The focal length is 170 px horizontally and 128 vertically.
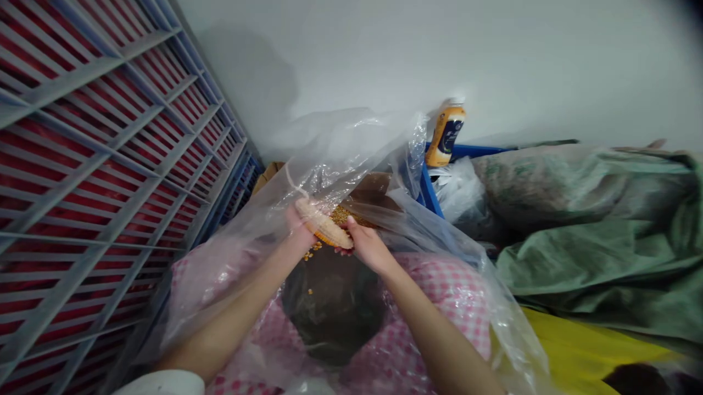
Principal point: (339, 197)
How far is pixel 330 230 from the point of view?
27.4 centimetres

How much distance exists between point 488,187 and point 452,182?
0.10 meters

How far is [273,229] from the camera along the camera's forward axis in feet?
0.87

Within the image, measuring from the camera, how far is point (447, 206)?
0.47 meters

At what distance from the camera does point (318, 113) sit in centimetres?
47.7

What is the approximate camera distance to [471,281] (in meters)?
0.26

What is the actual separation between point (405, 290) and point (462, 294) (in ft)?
0.32

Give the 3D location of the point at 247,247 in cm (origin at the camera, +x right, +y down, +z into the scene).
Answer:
(-14.0, 10.2, 26.3)

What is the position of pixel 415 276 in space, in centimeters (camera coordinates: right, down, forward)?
(13.6, 18.9, 31.0)

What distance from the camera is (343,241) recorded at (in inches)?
10.62

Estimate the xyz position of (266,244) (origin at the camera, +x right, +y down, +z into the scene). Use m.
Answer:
(-0.114, 0.099, 0.271)

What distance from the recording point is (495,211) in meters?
0.49

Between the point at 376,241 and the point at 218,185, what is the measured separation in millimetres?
363

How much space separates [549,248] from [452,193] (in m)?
0.22

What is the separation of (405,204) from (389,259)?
0.673 ft

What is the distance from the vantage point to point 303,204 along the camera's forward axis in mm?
290

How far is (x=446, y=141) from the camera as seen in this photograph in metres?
0.45

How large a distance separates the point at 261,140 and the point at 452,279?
2.250 feet
